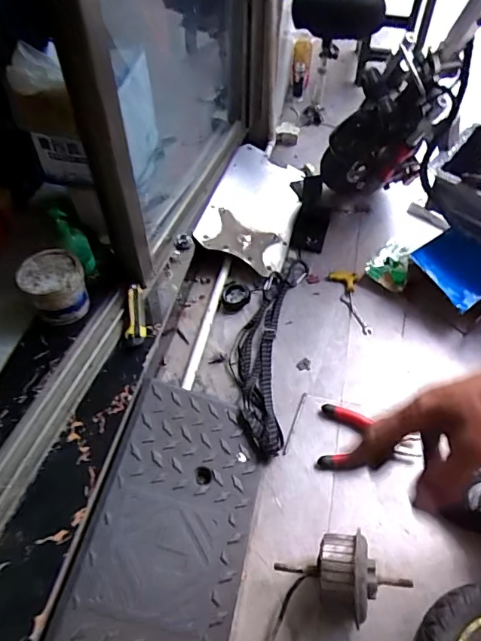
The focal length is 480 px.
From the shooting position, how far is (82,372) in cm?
90.5

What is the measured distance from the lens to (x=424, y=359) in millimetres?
1040

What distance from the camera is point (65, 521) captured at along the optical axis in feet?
2.476

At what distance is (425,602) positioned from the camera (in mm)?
747

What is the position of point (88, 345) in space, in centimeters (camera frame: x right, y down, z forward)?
(-29.6, 4.8, 93.5)

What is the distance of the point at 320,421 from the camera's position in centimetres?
93.8

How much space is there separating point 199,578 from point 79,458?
0.907ft

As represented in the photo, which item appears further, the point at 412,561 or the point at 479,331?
the point at 479,331

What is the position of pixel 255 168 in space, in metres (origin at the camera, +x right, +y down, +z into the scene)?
(0.044, -0.429, 1.339)

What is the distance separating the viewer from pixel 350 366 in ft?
3.369

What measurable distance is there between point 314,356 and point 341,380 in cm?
7.9

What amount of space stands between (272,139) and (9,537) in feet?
4.109

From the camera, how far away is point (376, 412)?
95.3 cm

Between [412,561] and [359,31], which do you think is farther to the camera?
[359,31]

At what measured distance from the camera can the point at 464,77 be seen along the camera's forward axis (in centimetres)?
98.0

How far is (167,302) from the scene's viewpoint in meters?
1.039

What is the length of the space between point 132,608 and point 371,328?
71.8 cm

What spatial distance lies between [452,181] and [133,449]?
872 millimetres

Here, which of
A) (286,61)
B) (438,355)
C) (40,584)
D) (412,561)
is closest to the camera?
(40,584)

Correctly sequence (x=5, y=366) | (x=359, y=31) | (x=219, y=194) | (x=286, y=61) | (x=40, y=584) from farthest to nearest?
(x=286, y=61), (x=359, y=31), (x=219, y=194), (x=5, y=366), (x=40, y=584)

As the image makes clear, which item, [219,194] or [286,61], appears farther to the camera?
[286,61]

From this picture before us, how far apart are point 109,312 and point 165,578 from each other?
508 millimetres

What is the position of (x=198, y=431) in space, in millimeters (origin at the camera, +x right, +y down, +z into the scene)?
(-77, 204, 880)
